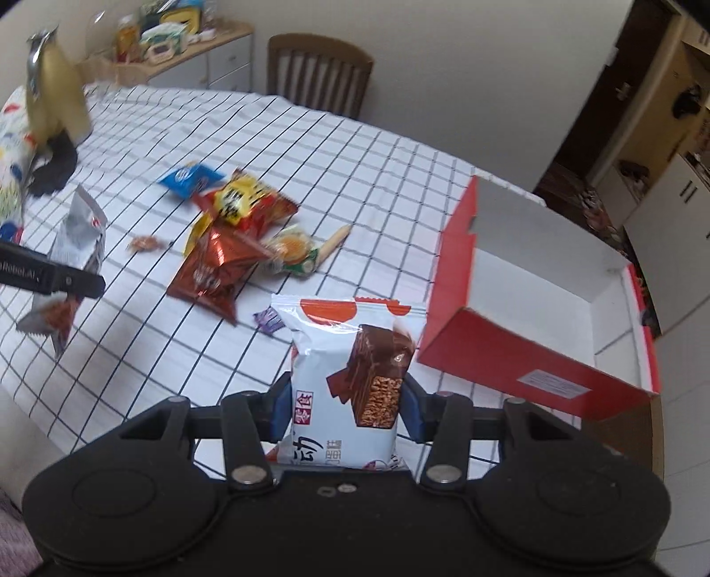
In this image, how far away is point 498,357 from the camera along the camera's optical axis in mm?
271

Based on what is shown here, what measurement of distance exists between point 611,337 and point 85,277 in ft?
1.797

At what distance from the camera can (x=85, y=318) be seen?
282mm

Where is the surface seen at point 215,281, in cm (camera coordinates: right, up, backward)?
(-12.4, 2.0, -29.2)

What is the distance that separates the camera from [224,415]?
0.082 m

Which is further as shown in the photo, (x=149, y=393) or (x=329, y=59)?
(x=329, y=59)

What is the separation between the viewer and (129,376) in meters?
0.264

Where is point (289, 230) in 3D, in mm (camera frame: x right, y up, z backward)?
(-64, 79, -352)

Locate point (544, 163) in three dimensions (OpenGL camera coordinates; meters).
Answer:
(0.792, 0.564, -1.078)

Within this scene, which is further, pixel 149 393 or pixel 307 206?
pixel 307 206

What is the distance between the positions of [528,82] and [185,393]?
130.2cm

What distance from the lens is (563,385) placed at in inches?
10.58

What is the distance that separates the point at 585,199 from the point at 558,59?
181.2 cm

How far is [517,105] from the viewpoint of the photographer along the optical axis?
93.7cm

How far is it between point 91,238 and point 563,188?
9.560 ft

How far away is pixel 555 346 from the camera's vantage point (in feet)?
1.209

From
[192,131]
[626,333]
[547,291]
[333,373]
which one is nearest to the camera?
[333,373]

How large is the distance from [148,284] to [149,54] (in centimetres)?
80.2

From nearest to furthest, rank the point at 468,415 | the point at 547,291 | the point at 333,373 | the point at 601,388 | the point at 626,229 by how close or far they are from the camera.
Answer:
the point at 468,415
the point at 333,373
the point at 601,388
the point at 547,291
the point at 626,229

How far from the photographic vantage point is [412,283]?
0.381 m

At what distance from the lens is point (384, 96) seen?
107.3cm

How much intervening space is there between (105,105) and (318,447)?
2.911 feet

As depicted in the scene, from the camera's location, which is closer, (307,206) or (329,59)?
(307,206)
